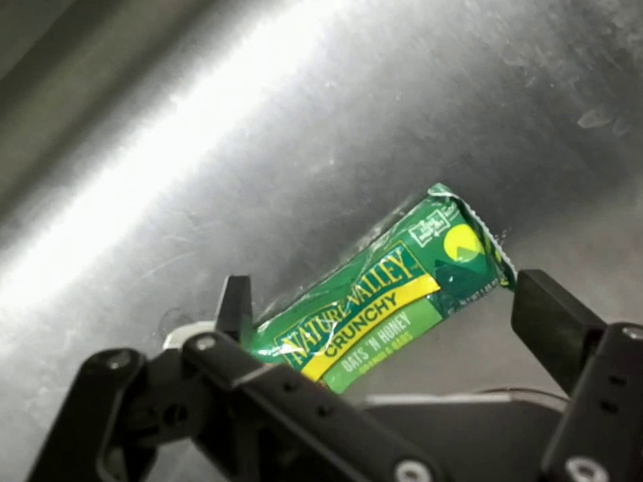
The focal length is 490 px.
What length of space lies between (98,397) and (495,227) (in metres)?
0.17

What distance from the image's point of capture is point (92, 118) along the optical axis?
193 mm

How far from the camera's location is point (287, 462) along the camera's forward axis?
0.281 ft

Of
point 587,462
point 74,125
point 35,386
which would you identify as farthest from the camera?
point 35,386

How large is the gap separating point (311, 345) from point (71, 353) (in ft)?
0.36

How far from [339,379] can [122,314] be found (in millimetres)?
100

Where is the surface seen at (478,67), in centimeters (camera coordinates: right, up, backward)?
(6.2, 6.9, -19.9)

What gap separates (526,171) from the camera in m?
0.21

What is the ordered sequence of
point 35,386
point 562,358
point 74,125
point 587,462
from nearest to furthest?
point 587,462, point 562,358, point 74,125, point 35,386

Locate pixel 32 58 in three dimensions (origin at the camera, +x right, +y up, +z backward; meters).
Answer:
(-0.103, 0.065, -0.168)

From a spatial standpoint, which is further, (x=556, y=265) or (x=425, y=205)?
(x=556, y=265)

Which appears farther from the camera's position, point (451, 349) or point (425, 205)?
point (451, 349)

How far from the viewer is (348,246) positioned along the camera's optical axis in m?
0.21

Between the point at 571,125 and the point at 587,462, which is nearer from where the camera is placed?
the point at 587,462

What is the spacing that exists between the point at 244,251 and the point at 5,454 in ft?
0.49

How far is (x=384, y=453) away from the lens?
0.244 ft

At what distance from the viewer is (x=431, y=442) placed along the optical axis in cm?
8.6

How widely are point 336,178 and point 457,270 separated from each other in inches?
2.41

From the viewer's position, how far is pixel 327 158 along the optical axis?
204mm

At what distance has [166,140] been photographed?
199 millimetres

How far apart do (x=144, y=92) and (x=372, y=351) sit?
138mm

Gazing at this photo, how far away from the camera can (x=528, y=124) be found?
20.4 centimetres

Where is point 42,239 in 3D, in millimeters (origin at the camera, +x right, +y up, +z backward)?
(-120, 0, -204)
